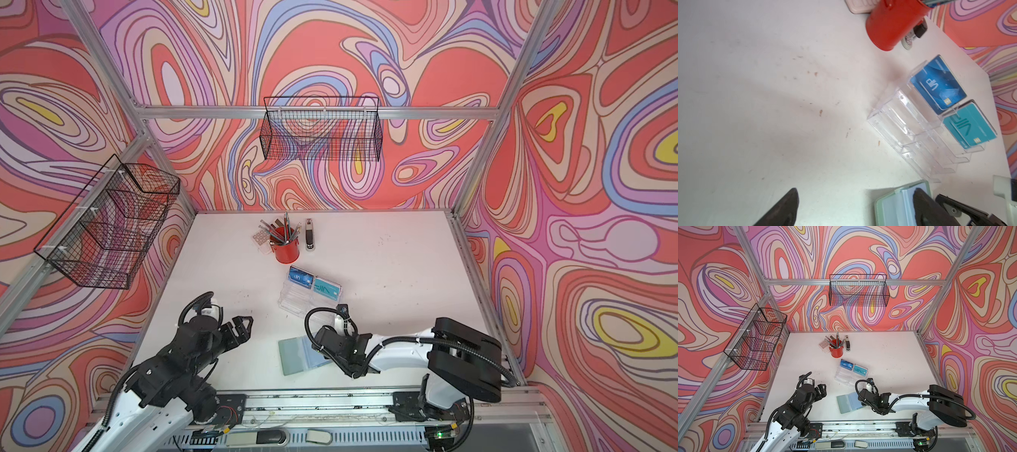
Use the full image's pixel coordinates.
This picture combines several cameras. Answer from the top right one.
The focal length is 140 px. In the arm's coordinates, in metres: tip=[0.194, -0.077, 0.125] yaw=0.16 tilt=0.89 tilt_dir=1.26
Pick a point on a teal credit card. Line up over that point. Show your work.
Teal credit card: at (969, 126)
Where the gripper would land: (813, 181)
Error right in the picture ≈ 0.256 m
Error up in the picture ≈ 0.083 m
Picture right, in the arm's axes = (cos(yaw), sin(yaw)) = (cos(0.16), sin(0.16)) = (0.987, 0.159)
Picture up, in the arm's axes = (-sin(yaw), cos(yaw)) = (-0.159, 0.987)
Move = error right × picture right + error up × picture up = 0.256 × (0.987, 0.159) + 0.083 × (-0.159, 0.987) = (0.239, 0.123) m
Target = tip + move = (0.194, -0.077) + (0.239, 0.123) = (0.433, 0.046) m
Length of the move = √(0.239² + 0.123²) = 0.269 m
Lined up before moving (within 0.02 m)? 0.269 ≥ 0.02, so no
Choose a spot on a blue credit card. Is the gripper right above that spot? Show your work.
Blue credit card: at (937, 84)
Where the gripper would land: (813, 181)
Error right in the picture ≈ 0.176 m
Error up in the picture ≈ 0.145 m
Picture right, in the arm's axes = (cos(yaw), sin(yaw)) = (cos(0.16), sin(0.16)) = (0.987, 0.159)
Picture up, in the arm's axes = (-sin(yaw), cos(yaw)) = (-0.159, 0.987)
Move = error right × picture right + error up × picture up = 0.176 × (0.987, 0.159) + 0.145 × (-0.159, 0.987) = (0.151, 0.171) m
Target = tip + move = (0.194, -0.077) + (0.151, 0.171) = (0.345, 0.094) m
Length of the move = √(0.151² + 0.171²) = 0.228 m
Lined up (within 0.02 m)? 0.228 ≥ 0.02, so no
